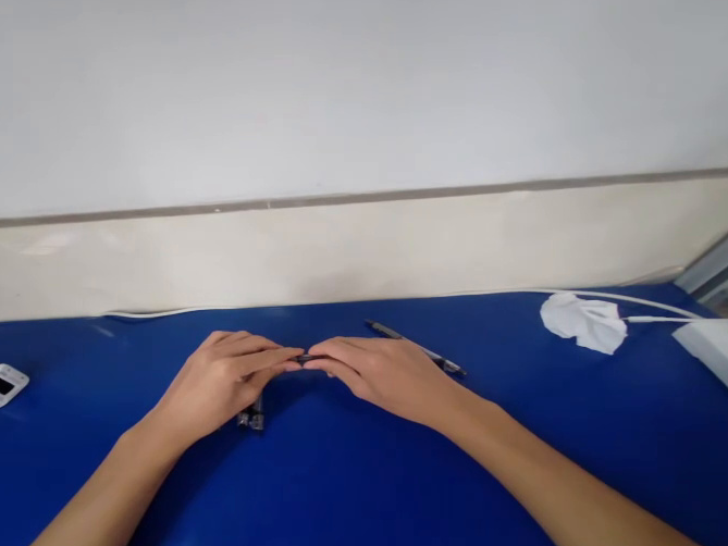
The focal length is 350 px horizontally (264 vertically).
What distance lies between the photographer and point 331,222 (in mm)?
399

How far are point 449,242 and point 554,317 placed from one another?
0.597ft

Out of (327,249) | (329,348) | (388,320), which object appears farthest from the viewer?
(388,320)

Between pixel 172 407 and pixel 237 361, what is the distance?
7.8 cm

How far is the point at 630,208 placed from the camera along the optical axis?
18.65 inches

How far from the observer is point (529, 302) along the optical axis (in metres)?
0.523

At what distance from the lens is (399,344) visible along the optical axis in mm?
328

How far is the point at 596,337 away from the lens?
44.8 cm

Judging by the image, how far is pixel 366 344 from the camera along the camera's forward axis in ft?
1.047

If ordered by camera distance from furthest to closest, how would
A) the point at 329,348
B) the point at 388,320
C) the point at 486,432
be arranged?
the point at 388,320 → the point at 329,348 → the point at 486,432

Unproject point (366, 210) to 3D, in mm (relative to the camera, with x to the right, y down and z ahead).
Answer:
(0, -87, 395)

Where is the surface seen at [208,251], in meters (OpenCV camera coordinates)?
(-0.185, -0.037, 0.397)

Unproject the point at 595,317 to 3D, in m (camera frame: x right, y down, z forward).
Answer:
(0.242, 0.066, 0.428)

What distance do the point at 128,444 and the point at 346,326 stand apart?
1.175 feet

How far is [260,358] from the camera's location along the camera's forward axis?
293mm

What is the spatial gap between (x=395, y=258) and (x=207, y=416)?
0.313 m

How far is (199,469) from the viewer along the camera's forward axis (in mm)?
258

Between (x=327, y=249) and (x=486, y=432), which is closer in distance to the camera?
(x=486, y=432)

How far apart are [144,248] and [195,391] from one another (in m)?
0.238

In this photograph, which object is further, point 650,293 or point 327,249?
point 650,293

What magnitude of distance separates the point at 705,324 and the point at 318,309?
0.437 meters

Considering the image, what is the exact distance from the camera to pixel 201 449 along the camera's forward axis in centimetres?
27.3

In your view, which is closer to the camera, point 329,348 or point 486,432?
point 486,432
